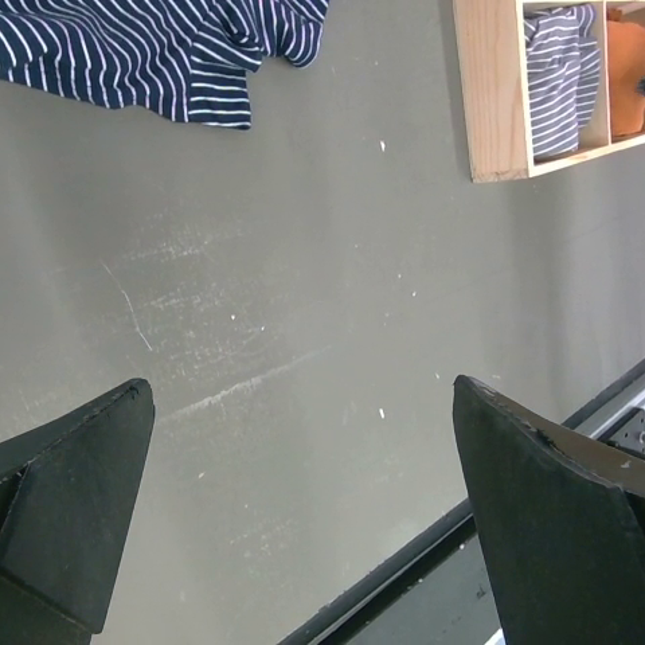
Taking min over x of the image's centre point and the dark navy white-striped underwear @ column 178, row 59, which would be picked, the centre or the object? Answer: the object
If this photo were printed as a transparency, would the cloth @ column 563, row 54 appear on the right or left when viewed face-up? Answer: right
